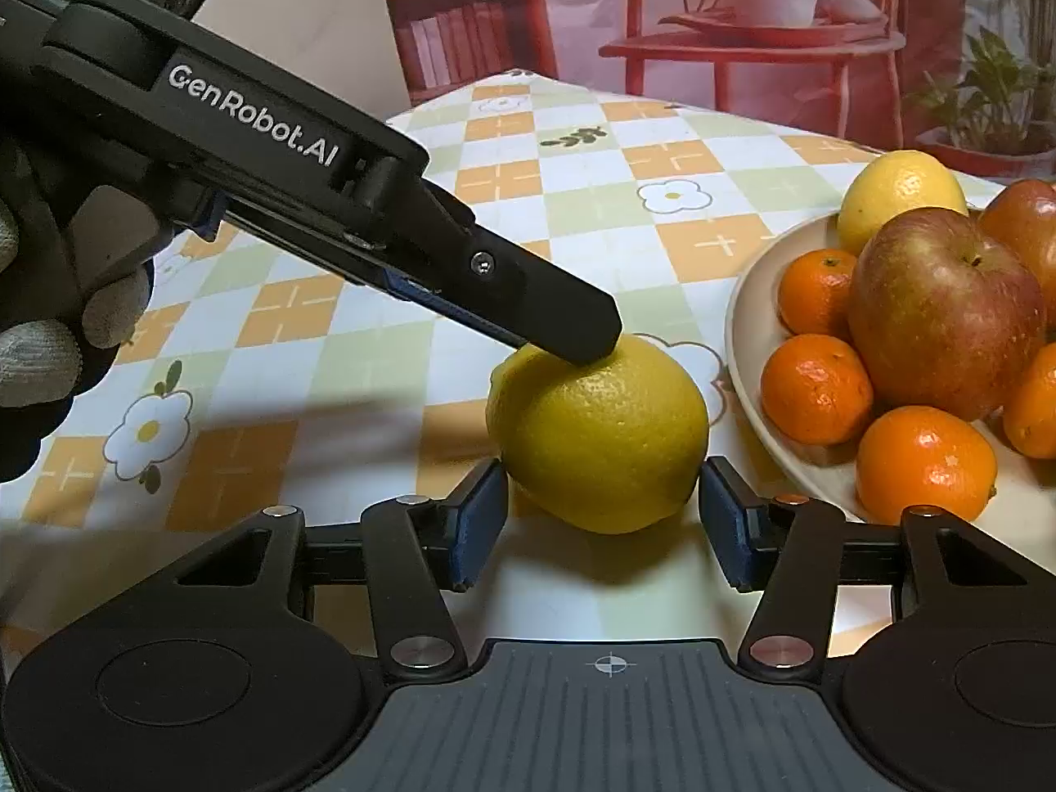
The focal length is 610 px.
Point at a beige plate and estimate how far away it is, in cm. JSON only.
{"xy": [1038, 516], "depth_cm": 15.0}
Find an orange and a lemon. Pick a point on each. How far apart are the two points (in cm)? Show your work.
Orange: pixel (919, 453), depth: about 14.3 cm
Lemon: pixel (606, 443), depth: about 12.7 cm
Gap across the image: about 8.3 cm
Depth gap = 14.3 - 12.7 = 1.6 cm
Total distance = sqrt(gap across the image^2 + depth gap^2) = sqrt(8.3^2 + 1.6^2) = 8.5 cm
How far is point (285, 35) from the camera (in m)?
0.968
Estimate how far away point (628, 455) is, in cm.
12.8
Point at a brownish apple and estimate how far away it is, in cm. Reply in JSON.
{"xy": [947, 313], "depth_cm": 14.7}
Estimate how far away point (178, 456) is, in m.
0.214
